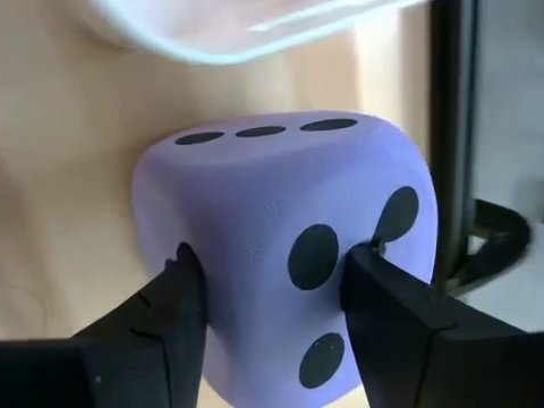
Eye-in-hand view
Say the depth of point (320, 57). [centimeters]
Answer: about 17.1 centimeters
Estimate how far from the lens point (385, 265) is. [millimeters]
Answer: about 89 millimeters
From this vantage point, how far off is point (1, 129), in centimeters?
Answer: about 11.6 centimeters
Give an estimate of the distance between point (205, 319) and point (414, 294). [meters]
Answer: about 0.050 meters
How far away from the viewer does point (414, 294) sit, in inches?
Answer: about 3.0 inches
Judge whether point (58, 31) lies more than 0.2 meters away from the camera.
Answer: no
